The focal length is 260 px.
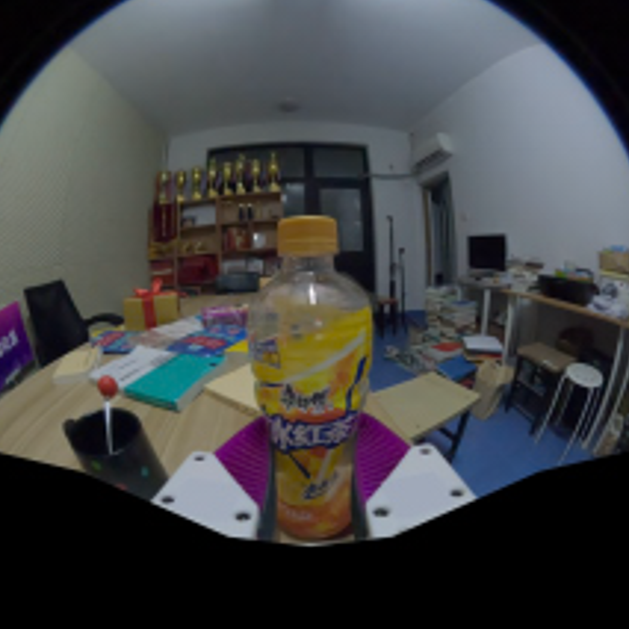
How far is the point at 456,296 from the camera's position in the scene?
6.933 feet

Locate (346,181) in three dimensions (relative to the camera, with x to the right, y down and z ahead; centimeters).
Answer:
(46.1, -186.0, 327.2)

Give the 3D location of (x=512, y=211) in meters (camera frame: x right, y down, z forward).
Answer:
(1.763, -0.908, 1.628)

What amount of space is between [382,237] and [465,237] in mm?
1272

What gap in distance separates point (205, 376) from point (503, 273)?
8.214 feet

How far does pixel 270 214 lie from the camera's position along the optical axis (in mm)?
3017

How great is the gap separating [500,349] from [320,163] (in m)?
3.145

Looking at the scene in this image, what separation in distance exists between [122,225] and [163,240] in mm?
706

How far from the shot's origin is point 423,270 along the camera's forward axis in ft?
12.036

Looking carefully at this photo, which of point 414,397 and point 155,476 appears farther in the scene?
point 414,397

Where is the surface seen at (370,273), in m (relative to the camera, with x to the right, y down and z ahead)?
(0.795, -0.584, 3.577)

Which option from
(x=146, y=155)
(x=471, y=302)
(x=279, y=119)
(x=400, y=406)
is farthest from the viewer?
(x=279, y=119)

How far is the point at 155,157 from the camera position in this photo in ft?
8.010

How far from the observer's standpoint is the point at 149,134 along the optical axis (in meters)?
2.107

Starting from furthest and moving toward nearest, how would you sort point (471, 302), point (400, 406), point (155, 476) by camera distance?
point (471, 302) → point (400, 406) → point (155, 476)

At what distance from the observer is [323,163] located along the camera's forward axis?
3170 mm

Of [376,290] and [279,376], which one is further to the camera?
[376,290]

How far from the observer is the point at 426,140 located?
2749mm

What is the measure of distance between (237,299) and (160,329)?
80.2 cm

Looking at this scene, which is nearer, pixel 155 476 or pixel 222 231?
pixel 155 476

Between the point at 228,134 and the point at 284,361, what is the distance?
12.844ft

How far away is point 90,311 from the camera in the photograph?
5.248 feet

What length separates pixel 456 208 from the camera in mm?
2541
